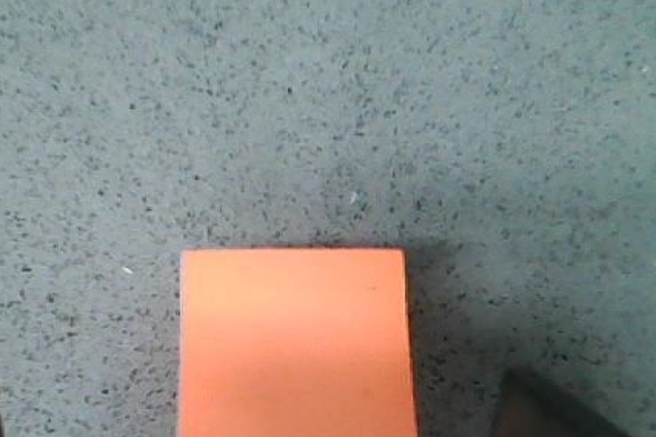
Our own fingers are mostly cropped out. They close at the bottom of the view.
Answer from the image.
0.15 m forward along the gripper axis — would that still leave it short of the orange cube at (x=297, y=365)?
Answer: no
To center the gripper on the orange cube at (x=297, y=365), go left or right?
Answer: right
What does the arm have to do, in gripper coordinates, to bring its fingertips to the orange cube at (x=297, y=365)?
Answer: 0.010 m right, then 0.033 m down, then 0.075 m forward
